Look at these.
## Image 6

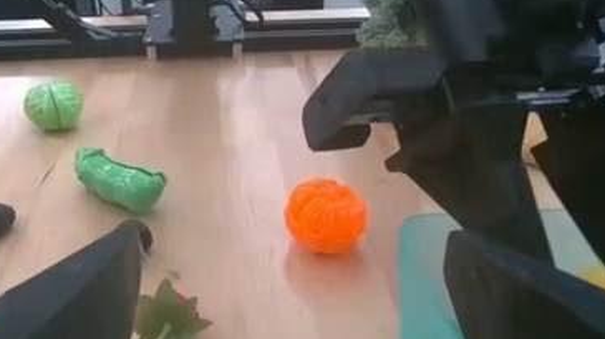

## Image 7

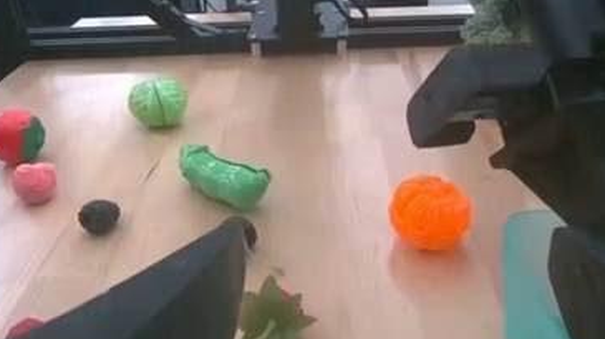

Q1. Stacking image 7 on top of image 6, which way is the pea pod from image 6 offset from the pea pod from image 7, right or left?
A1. Left

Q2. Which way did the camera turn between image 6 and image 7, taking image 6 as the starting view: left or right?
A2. Left

